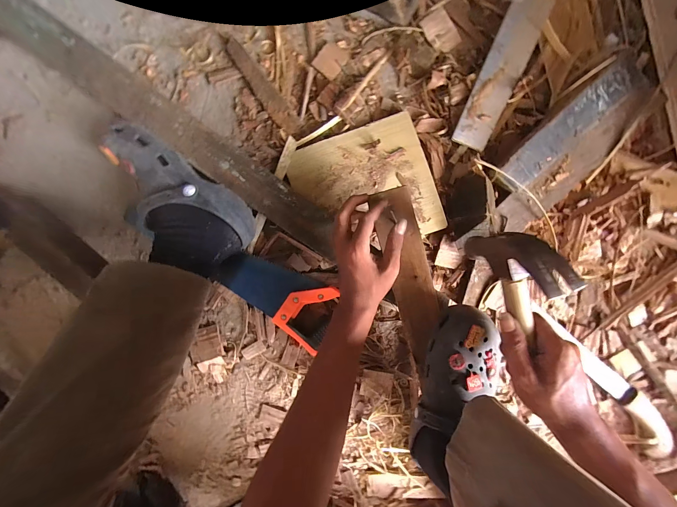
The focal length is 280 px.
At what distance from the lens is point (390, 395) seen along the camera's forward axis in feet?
1.70

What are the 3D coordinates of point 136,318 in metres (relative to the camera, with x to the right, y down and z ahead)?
(-0.248, 0.080, 0.349)

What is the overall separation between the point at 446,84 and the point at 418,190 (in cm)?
17.4

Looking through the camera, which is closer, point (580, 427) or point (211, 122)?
point (580, 427)

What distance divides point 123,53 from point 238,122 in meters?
0.22

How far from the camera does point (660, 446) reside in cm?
49.0

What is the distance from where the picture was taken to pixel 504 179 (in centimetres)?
43.9

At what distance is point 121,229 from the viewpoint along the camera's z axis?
512 millimetres

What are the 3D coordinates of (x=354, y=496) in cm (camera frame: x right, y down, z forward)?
(2.9, 43.8, 51.2)

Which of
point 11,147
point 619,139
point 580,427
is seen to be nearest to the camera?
point 580,427

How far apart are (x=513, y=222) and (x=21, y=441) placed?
0.67 metres

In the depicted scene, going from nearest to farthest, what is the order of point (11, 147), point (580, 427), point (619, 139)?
point (580, 427), point (619, 139), point (11, 147)

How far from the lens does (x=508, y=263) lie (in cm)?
29.3

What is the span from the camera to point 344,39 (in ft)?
1.55

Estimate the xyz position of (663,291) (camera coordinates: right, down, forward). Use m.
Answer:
(0.563, 0.066, 0.493)

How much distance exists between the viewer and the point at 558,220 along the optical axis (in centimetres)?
47.9

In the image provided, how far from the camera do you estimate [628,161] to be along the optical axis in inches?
18.53

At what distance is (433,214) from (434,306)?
0.16 m

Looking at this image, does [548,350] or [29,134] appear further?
[29,134]

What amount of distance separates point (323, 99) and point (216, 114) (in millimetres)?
186

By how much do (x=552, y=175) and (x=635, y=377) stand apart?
397 mm

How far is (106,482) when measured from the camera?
0.30 metres

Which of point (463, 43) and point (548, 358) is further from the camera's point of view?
point (463, 43)
